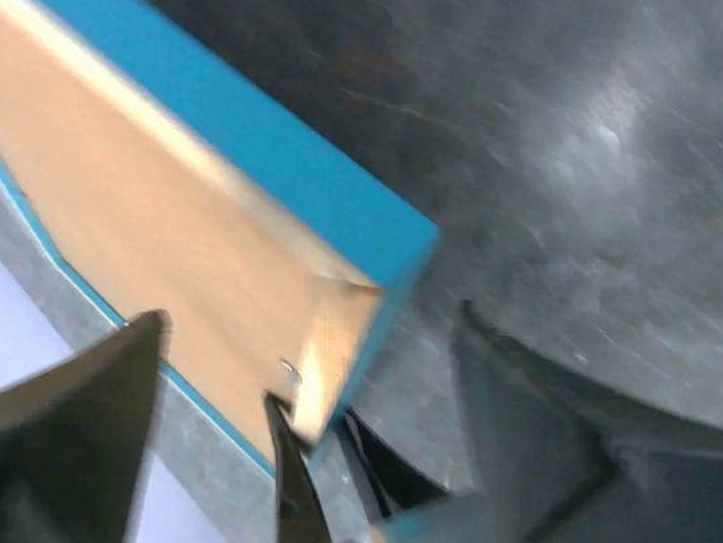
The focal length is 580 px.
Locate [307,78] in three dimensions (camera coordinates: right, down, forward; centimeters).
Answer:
(-2.8, -9.6, 28.5)

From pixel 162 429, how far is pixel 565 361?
0.535 metres

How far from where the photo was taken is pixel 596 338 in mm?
278

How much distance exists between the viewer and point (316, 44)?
0.271 m

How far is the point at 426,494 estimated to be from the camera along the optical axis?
21.8 cm

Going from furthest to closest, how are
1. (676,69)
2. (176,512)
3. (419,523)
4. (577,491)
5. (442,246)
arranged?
(176,512) → (442,246) → (676,69) → (419,523) → (577,491)

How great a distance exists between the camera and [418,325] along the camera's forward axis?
1.110 ft

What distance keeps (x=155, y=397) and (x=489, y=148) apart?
7.07 inches

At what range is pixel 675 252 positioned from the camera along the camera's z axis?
0.236 metres

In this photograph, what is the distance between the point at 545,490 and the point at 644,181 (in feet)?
0.558

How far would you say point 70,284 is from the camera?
0.608 m

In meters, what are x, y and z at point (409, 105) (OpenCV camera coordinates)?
(0.021, -0.075, 0.263)

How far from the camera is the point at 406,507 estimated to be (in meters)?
0.217

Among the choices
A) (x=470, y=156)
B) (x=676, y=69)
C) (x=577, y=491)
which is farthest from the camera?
(x=470, y=156)

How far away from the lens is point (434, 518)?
15.8 cm

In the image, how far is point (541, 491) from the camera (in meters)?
0.094

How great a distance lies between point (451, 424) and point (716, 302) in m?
0.179

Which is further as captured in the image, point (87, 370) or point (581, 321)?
point (581, 321)

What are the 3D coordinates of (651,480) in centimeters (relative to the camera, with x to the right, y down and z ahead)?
(3.0, 2.2, 6.4)

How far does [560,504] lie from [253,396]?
26.7cm

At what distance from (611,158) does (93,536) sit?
21.4 cm

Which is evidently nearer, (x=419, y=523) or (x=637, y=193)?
(x=419, y=523)

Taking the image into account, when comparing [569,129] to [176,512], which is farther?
[176,512]
